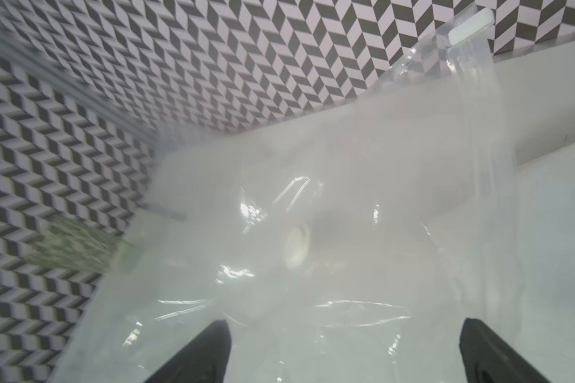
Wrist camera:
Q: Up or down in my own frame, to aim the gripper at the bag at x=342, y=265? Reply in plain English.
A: In the tool frame, the vertical direction toward the bag at x=342, y=265 is down.
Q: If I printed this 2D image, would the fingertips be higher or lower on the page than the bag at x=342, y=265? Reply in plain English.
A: The fingertips are lower in the 2D image.
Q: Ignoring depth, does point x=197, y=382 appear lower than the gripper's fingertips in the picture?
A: Yes.
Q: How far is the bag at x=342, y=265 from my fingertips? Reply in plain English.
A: The fingertips are 197 mm from the bag at x=342, y=265.
